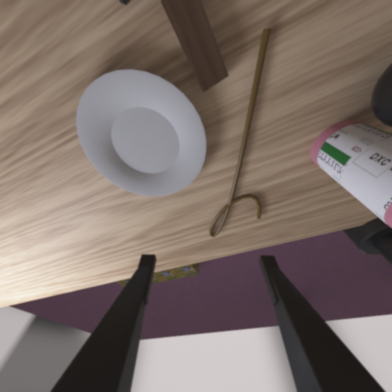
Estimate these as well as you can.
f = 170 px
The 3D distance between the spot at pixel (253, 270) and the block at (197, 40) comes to 2344 millimeters.
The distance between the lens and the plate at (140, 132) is 192 millimeters.
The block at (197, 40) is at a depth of 136 millimeters.
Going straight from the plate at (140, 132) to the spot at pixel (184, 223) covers 163 millimeters.
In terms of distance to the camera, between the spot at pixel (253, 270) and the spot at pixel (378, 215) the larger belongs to the spot at pixel (253, 270).
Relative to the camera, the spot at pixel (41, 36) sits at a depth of 146 millimeters.
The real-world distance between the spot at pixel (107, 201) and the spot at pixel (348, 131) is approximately 315 millimeters.
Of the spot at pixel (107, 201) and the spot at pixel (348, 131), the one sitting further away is the spot at pixel (107, 201).
